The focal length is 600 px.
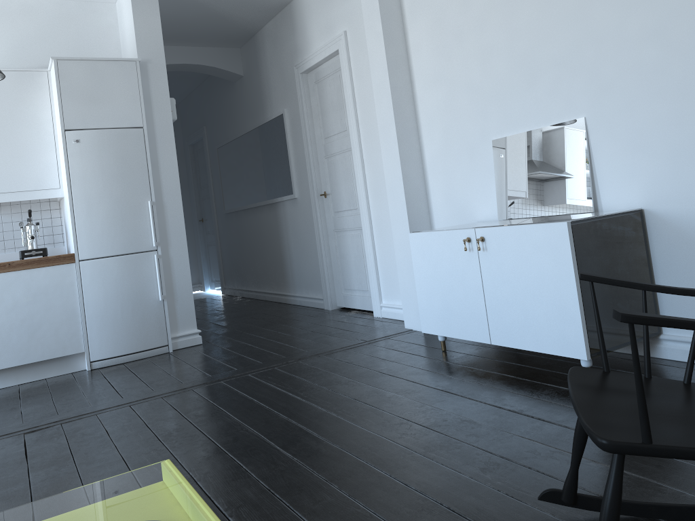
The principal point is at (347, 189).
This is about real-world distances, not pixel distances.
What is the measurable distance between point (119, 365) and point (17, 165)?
5.69 feet

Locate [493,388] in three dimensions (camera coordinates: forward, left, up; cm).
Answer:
(278, -68, -93)

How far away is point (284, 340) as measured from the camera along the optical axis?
4.58m

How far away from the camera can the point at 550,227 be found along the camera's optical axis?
2723mm

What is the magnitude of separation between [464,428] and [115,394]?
227 centimetres

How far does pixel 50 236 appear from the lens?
16.5 feet

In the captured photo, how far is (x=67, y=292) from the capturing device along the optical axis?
4.42 m

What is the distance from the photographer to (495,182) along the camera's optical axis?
12.2 feet

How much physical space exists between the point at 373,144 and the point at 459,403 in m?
2.68

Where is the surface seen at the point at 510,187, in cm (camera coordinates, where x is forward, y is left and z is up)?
(363, -99, 1)

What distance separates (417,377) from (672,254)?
1381 millimetres

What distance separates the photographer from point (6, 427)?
319cm

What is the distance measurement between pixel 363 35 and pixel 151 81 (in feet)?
5.90

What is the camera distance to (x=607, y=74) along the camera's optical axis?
303cm

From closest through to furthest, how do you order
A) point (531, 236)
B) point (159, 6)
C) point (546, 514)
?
point (546, 514)
point (531, 236)
point (159, 6)

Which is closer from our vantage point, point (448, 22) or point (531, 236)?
point (531, 236)

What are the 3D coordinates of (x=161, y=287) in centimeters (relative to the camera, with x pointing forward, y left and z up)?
(471, 147, -78)

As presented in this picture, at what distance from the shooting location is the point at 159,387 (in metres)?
3.64

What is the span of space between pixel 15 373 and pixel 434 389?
3.12m

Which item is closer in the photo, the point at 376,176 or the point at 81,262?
the point at 81,262

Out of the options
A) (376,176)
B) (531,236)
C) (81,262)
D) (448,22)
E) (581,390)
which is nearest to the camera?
(581,390)

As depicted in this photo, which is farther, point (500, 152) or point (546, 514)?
point (500, 152)

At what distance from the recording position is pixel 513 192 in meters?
3.60
